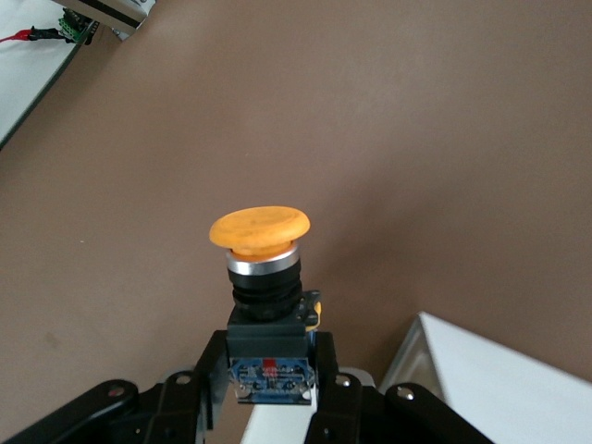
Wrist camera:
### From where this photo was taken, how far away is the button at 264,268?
13.7 centimetres.

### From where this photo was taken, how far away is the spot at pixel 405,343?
52.2 centimetres.

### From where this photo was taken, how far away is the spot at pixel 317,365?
13.0 centimetres.

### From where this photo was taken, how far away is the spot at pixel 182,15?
48.4 centimetres.

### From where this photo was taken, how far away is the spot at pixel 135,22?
49.1 centimetres.

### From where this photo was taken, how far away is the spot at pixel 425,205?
48.1 centimetres.

